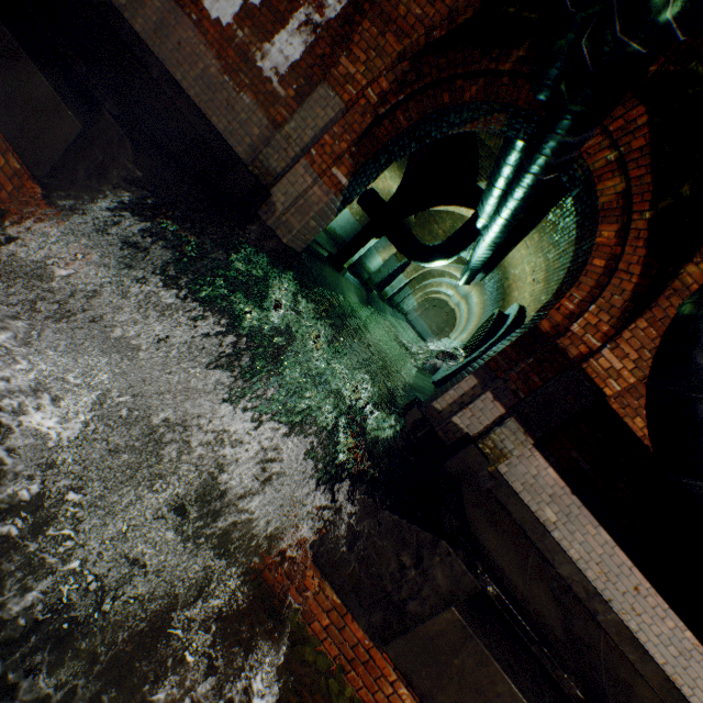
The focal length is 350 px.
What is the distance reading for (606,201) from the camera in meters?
4.32

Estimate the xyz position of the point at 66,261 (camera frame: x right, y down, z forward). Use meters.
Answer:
(-2.71, -0.85, 3.34)

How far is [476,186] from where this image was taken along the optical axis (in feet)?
28.3

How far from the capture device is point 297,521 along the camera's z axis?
2.86 m

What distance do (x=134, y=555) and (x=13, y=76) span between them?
4.75m

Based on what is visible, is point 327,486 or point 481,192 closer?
point 327,486

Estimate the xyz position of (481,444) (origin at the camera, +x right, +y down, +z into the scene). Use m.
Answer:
(1.70, 1.21, 4.59)

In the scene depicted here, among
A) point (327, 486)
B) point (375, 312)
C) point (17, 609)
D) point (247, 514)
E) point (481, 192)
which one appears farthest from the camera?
point (375, 312)

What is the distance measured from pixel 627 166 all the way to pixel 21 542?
8150mm

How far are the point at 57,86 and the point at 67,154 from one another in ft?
2.60

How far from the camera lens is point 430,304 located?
3872 cm

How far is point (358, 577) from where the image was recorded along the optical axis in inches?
109

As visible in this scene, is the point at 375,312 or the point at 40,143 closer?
the point at 40,143

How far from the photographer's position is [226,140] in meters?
5.34

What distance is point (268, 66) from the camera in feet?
16.9

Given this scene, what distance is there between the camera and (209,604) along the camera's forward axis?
126 inches

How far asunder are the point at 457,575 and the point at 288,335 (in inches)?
122

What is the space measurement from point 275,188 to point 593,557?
6599mm

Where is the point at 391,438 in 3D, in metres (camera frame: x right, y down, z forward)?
(0.49, 1.07, 4.32)

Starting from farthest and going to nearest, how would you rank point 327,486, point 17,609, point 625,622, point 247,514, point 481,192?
point 481,192, point 625,622, point 17,609, point 247,514, point 327,486

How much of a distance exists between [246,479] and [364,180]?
448 centimetres

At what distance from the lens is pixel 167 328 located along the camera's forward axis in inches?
129

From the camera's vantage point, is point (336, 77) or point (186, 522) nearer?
point (186, 522)
